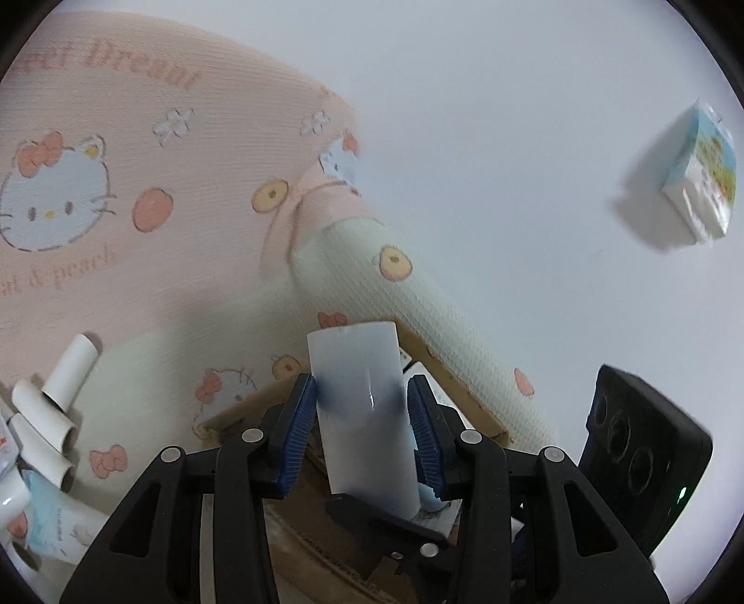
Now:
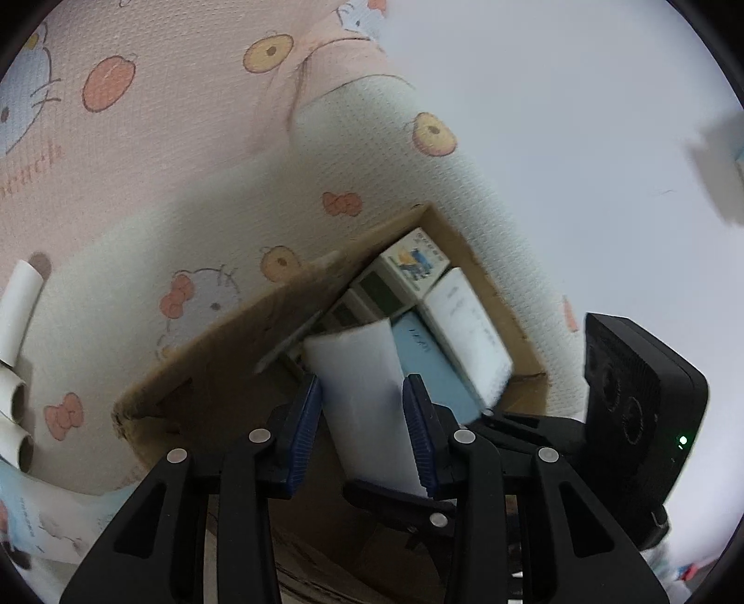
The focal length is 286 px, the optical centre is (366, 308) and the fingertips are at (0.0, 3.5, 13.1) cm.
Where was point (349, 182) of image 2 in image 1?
[336, 304]
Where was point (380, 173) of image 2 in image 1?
[358, 296]
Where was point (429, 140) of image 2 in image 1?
[391, 267]
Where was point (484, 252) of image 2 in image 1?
[439, 347]
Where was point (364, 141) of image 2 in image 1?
[345, 271]
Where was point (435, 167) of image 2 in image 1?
[397, 289]
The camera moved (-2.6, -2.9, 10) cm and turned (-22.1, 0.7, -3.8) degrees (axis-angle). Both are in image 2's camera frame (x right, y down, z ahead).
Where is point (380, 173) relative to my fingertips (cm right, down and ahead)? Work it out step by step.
In image 1: (358, 296)
Lens distortion: small
Without the rotation = (358, 296) rotated by (22.1, -0.7, 3.8) degrees = (358, 177)
Parallax in x = 358 - 380 = -22 px
Pixels from centre = 358 - 366 = -8 px
Depth = (focal length × move right - pixels from centre × move ahead) / parallax = (286 × (-2.6) - (-8) × 10) / (-22) = (-743.6 - (-80)) / (-22) = -663.6 / (-22) = 30.2 cm
Right of the camera ≈ 1.6 cm
Down from the camera ≈ -15.5 cm
From the fingertips = (right, down, depth) - fingertips = (1.6, -15.5, 30.2) - (0.0, 3.5, 13.1) = (1.6, -19.0, 17.1) cm
Is that point where the fingertips would close? no
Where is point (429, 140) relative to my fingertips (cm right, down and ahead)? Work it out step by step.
In image 1: (391, 267)
Lens distortion: too large to triangulate
Estimated depth ≈ 25.7 cm
Right of the camera ≈ 6.6 cm
Down from the camera ≈ -17.7 cm
From the fingertips = (right, down, depth) - fingertips = (6.6, -17.7, 25.7) - (0.0, 3.5, 13.1) = (6.6, -21.2, 12.6) cm
Is that point where the fingertips would close? no
